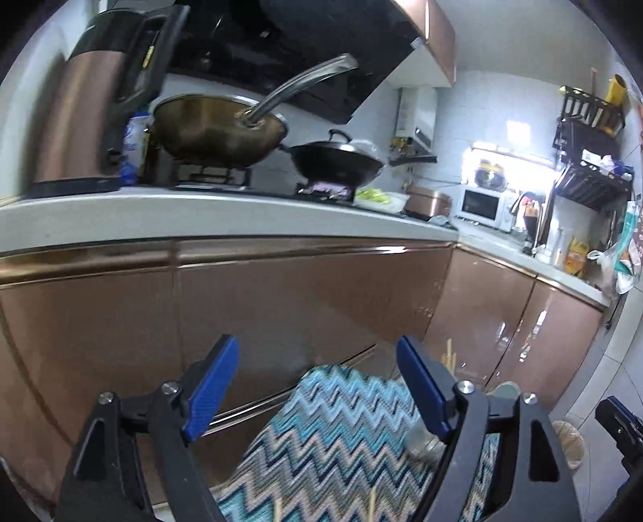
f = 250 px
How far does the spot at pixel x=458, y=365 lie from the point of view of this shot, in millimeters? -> 1085 millimeters
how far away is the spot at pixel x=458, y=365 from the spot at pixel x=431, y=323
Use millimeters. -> 283 millimeters
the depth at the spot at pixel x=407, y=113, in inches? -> 49.8 inches
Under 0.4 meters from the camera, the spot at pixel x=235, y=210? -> yes
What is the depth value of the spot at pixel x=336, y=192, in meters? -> 0.798 meters
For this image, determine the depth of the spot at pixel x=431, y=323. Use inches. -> 47.0 inches
